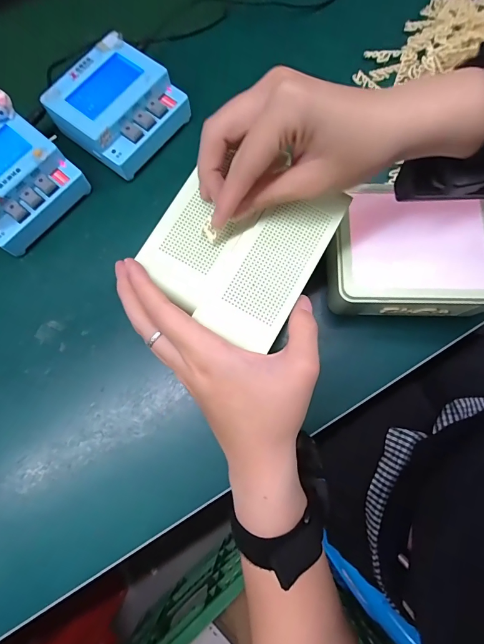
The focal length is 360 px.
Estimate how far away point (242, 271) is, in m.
0.225
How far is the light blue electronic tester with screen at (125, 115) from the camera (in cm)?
35.0
